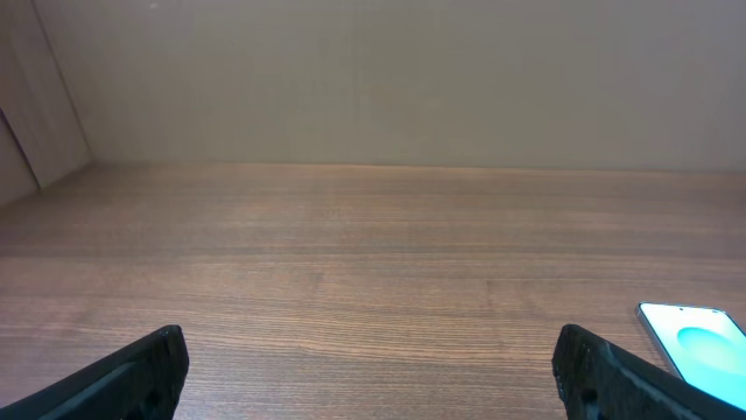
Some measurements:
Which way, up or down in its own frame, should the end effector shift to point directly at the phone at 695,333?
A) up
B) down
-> B
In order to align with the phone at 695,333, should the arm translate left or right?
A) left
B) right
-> B
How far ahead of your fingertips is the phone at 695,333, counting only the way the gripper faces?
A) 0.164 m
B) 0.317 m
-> A
